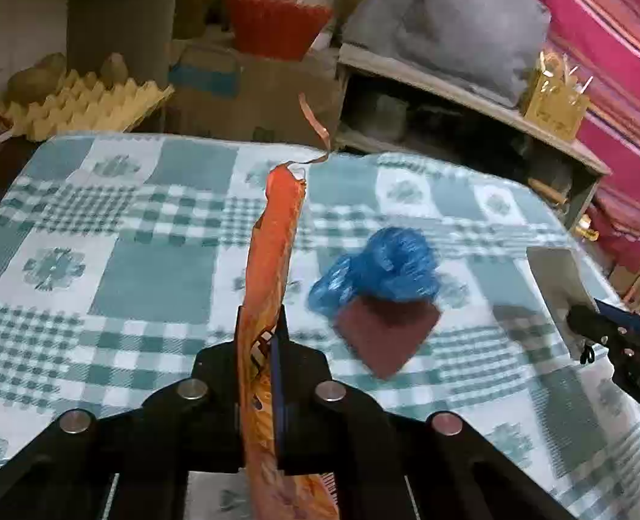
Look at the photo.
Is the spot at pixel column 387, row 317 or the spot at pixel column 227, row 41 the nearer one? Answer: spot at pixel column 387, row 317
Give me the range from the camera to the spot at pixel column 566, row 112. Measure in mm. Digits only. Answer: 722
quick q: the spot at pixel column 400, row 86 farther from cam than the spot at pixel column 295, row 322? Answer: Yes.
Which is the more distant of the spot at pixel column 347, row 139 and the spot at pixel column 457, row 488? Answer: spot at pixel column 347, row 139
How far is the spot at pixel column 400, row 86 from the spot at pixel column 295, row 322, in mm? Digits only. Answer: 801
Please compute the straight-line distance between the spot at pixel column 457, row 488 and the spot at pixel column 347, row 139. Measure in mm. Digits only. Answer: 873
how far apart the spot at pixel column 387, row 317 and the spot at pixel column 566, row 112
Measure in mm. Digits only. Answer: 835
